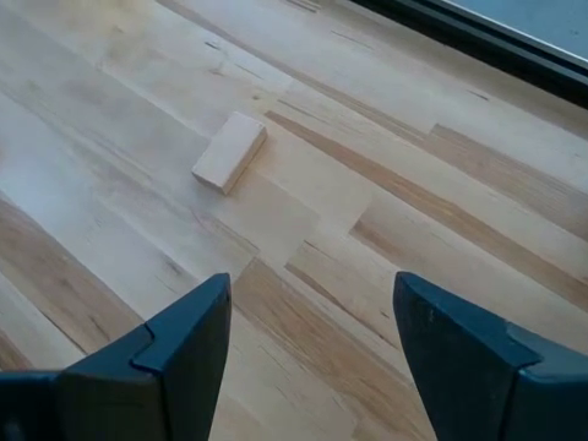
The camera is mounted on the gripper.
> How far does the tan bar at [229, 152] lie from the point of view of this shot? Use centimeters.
~29.9 centimeters.
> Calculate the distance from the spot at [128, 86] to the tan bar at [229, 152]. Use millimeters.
~129 millimeters.
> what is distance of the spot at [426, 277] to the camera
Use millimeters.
~271 millimeters.
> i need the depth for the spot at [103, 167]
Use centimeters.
~31.9 centimeters.
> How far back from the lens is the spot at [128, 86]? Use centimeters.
~34.6 centimeters.
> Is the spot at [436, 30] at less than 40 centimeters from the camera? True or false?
True.
